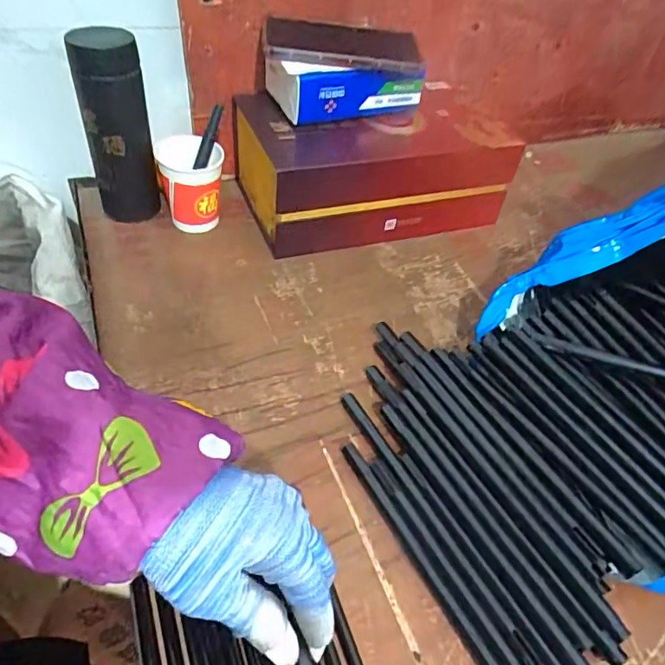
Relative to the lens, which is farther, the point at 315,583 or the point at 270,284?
the point at 270,284

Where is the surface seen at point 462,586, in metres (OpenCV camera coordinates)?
(0.089, 0.174, 0.357)

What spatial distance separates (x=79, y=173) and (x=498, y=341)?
1.637 feet

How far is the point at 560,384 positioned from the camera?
0.432m

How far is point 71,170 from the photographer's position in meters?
0.607

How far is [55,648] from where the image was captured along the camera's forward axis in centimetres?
44.3

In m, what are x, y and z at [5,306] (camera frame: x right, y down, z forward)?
(-0.169, -0.013, 0.269)

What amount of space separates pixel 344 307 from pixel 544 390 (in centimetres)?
20.7

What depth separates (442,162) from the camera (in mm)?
571

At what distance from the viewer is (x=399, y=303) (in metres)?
0.553

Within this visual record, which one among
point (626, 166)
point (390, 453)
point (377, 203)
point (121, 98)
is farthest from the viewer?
point (626, 166)

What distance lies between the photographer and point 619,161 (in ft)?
2.684

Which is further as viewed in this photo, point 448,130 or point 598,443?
point 448,130

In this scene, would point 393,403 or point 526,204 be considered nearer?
point 393,403

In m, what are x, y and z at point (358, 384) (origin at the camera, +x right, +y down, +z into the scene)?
(0.023, 0.047, 0.469)

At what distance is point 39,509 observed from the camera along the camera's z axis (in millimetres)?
248

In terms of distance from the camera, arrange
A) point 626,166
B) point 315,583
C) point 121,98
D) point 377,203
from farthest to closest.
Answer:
point 626,166, point 377,203, point 121,98, point 315,583

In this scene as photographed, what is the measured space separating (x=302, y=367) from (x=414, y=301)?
15.3 centimetres

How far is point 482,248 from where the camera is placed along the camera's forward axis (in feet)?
2.084

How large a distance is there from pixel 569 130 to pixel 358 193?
48.0 cm

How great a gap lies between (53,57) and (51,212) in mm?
151

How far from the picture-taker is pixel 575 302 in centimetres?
48.4

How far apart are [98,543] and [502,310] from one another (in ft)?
1.249
